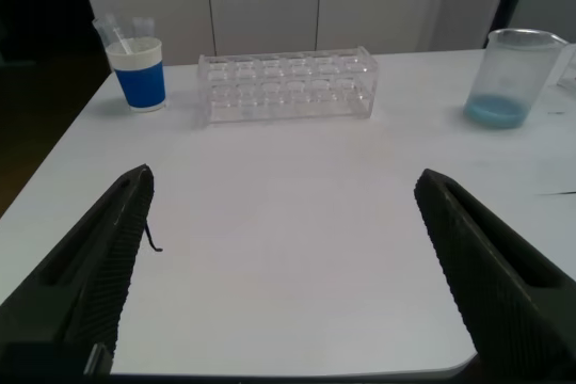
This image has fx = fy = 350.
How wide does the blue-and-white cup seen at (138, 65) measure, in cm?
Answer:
Approximately 6.3 cm
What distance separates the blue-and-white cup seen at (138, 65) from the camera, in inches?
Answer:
Approximately 18.7 in
